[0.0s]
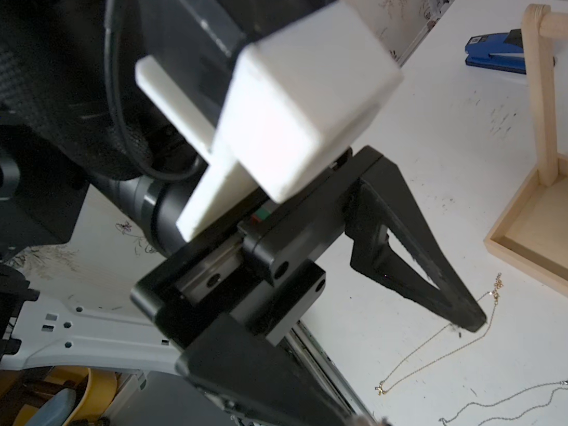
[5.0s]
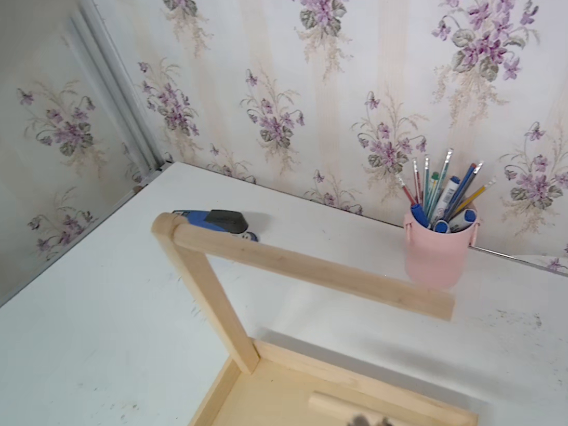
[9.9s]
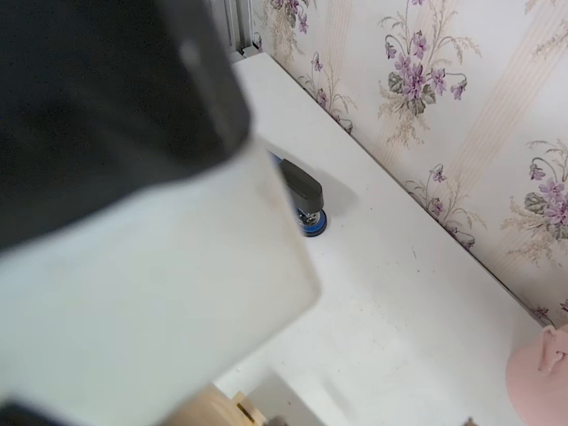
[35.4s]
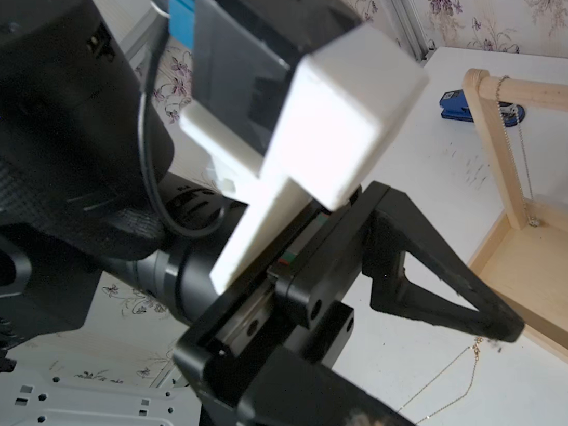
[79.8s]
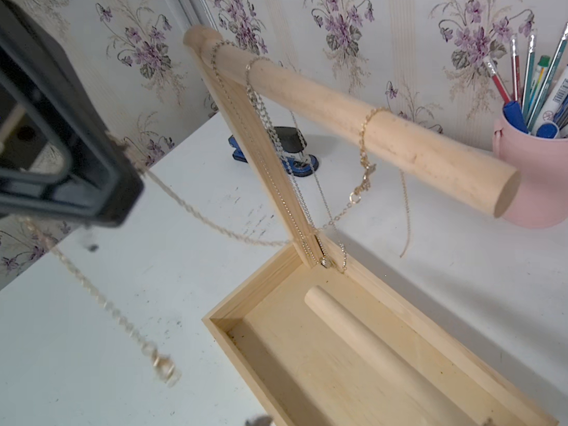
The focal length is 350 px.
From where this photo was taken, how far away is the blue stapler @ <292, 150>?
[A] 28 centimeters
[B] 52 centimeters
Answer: [B]
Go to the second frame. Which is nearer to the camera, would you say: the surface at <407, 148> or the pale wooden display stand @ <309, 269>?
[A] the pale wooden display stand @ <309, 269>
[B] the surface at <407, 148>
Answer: [A]
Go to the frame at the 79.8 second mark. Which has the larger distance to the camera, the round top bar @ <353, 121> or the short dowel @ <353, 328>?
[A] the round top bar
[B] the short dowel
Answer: [B]
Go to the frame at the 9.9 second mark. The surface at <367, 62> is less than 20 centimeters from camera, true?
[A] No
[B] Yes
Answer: [A]
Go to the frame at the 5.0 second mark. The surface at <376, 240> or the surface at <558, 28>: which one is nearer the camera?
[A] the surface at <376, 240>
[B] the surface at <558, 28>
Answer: [B]
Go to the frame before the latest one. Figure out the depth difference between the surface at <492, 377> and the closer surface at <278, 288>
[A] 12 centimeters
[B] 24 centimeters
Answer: [B]
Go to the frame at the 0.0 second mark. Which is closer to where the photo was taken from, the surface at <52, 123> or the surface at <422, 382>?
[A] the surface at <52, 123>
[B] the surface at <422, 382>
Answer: [A]
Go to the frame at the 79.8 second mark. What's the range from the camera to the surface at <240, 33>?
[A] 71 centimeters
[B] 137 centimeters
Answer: [A]
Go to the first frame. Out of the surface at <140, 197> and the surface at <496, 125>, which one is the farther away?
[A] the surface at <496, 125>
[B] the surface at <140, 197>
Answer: [A]
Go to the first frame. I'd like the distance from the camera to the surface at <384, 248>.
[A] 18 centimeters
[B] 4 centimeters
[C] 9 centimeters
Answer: [A]
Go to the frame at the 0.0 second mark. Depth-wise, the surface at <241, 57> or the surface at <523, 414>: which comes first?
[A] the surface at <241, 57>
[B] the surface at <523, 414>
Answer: [A]
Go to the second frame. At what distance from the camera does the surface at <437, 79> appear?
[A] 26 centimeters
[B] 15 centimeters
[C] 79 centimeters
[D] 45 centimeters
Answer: [D]
